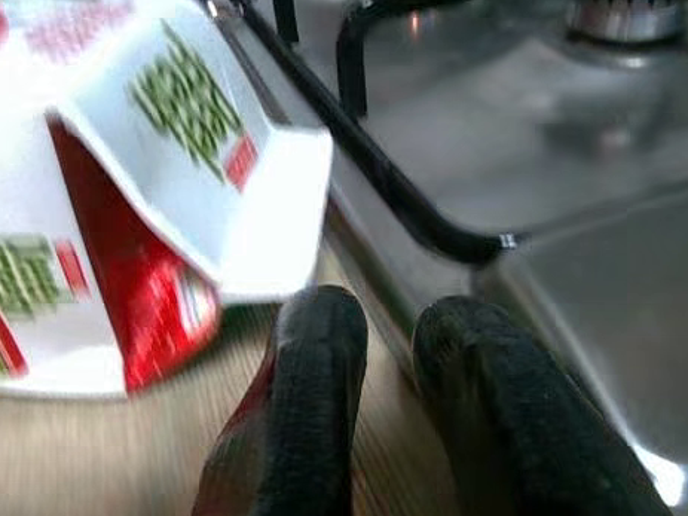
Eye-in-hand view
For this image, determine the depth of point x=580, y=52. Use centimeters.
22.2 cm, roughly.
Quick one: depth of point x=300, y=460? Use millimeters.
Its depth is about 60 mm.
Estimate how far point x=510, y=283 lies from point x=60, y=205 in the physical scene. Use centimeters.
approx 8.1 cm
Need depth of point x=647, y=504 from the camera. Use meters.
Estimated at 0.062 m.
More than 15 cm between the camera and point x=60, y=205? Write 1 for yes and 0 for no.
0
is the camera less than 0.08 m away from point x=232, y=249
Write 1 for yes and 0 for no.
0
